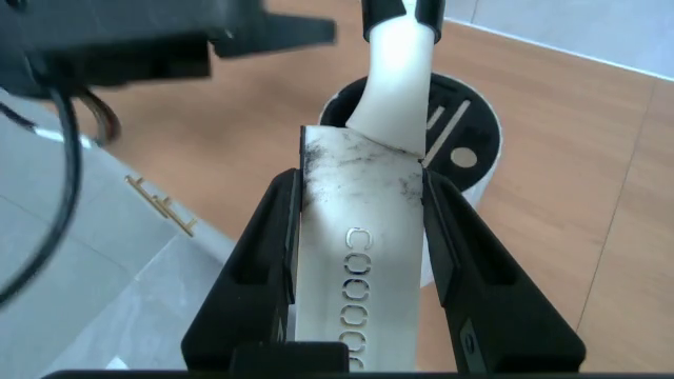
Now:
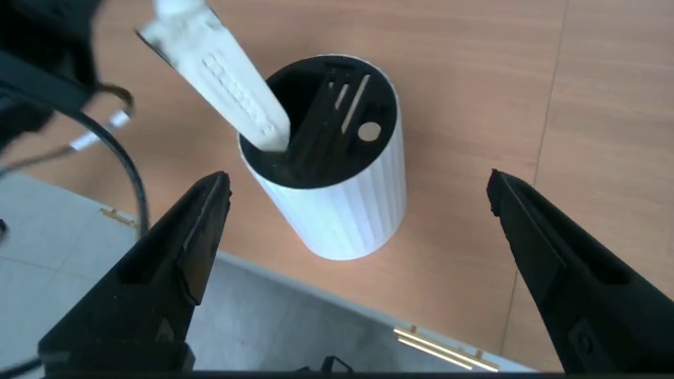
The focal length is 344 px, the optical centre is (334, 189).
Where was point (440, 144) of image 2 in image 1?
[500, 197]
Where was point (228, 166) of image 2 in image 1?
[272, 164]
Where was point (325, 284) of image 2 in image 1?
hidden
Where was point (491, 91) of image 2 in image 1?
[562, 156]
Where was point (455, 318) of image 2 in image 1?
out of view
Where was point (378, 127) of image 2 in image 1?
[474, 156]
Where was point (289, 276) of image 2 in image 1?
hidden
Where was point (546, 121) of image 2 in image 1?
[618, 201]
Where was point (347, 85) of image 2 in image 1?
[442, 108]
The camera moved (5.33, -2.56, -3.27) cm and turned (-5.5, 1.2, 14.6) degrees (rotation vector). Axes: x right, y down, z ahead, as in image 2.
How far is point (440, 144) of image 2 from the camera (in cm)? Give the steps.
Same point in image 1: (500, 197)
Lens distortion: small
Without the rotation = (500, 197) rotated by (5.5, -1.2, -14.6) degrees = (485, 123)
Parallax in x = 485 - 440 = 45 px
Pixels from centre = 485 - 334 = 151 px
Depth = (focal length · move right - pixels from centre · move ahead) / parallax = (344 · 5.33 - 151 · (-3.27)) / 45 = (1833.52 - (-493.77)) / 45 = 2327.29 / 45 = 51.7 cm
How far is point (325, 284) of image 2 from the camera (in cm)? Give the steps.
Same point in image 1: hidden, so can't triangulate
Depth by eye ≈ 45.0 cm
